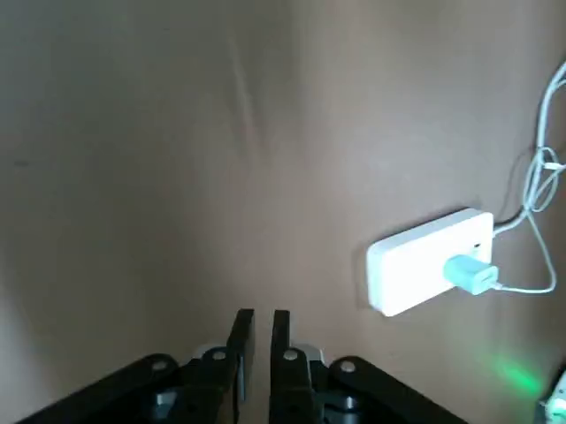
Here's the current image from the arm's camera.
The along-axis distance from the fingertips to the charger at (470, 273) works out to 237 millimetres.
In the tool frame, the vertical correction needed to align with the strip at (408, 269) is 39 millimetres down.
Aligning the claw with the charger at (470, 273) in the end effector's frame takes 218 millimetres to the right and 45 millimetres down.
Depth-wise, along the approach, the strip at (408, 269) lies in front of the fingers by 233 millimetres.
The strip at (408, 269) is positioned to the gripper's right.
